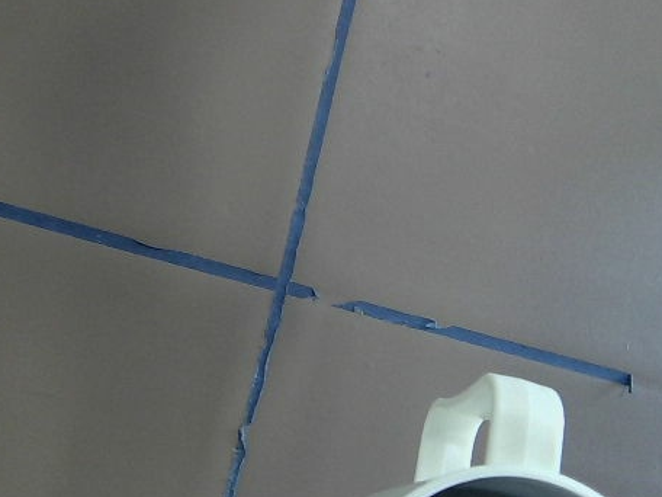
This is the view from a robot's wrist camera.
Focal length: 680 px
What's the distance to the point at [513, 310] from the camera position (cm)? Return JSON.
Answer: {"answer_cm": 54.6}
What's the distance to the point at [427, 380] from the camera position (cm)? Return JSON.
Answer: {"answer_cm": 52.2}
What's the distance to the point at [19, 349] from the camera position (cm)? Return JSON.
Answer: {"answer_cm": 44.2}
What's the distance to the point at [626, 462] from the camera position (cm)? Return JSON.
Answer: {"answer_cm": 56.6}
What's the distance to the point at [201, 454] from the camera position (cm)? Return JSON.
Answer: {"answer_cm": 47.0}
